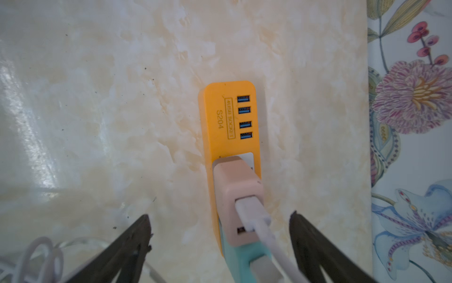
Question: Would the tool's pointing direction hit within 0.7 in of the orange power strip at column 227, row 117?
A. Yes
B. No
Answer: B

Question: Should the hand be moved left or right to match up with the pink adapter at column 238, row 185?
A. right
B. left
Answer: A

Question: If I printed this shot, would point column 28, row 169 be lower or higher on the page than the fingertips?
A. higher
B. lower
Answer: A

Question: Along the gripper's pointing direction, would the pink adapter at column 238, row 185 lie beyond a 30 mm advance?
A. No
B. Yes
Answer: A

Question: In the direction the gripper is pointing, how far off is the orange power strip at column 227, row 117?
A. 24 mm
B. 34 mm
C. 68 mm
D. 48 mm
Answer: C

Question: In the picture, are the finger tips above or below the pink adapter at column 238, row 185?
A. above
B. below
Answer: B

